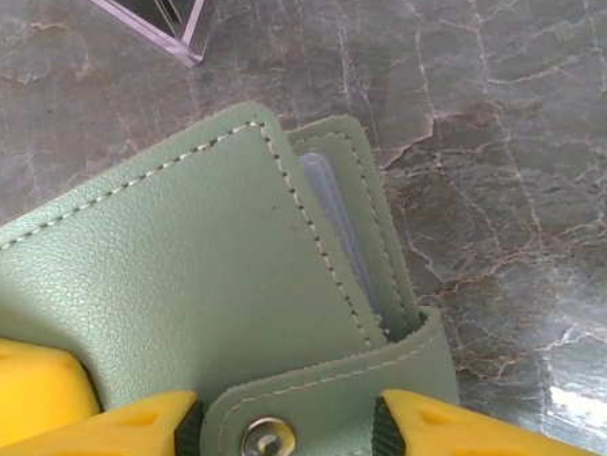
Operator: How much is the distance from pixel (27, 223) to pixel (546, 184), in m?
Robot: 0.105 m
Operator: Report the depth value at pixel (127, 213). (in m)
Robot: 0.081 m
Operator: Quick one: depth of pixel (27, 223), in m?
Robot: 0.083 m
Operator: Report the depth value at pixel (360, 360). (in m)
Robot: 0.086 m
